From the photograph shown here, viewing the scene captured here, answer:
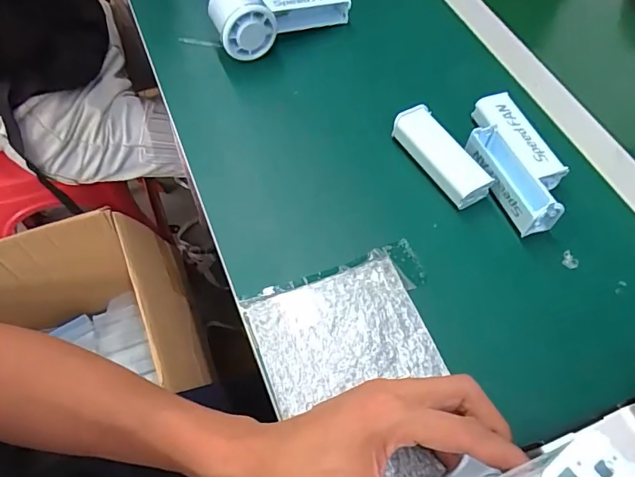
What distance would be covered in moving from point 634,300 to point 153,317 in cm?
59.7

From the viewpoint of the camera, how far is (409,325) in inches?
14.06

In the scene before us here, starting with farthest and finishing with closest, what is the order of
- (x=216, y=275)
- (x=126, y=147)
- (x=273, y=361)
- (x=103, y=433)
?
(x=216, y=275) → (x=126, y=147) → (x=273, y=361) → (x=103, y=433)

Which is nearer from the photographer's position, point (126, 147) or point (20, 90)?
point (20, 90)

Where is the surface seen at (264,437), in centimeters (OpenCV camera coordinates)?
(-3.2, 11.7, 27.2)

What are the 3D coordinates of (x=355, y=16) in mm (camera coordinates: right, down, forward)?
(42, -252, 554)

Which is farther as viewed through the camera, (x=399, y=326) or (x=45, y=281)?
(x=45, y=281)

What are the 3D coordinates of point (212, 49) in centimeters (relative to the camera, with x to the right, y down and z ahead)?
(-11.4, -20.3, 51.9)

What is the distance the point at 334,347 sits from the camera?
345 millimetres

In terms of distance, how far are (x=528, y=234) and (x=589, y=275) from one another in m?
0.06

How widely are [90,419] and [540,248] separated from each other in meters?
0.37

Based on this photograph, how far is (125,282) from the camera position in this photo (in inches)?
36.78

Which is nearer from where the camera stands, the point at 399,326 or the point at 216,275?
the point at 399,326

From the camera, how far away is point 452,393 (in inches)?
10.75

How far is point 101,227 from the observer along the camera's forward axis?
31.18 inches

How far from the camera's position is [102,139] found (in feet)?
2.30

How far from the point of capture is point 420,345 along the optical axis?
1.144 feet

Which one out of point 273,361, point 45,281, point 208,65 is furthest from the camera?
point 45,281

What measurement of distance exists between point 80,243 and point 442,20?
2.165 ft

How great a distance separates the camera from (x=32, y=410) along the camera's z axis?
0.31m

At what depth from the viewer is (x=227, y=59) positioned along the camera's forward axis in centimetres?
51.8

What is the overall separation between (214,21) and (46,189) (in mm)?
465

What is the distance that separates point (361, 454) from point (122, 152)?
62.3cm
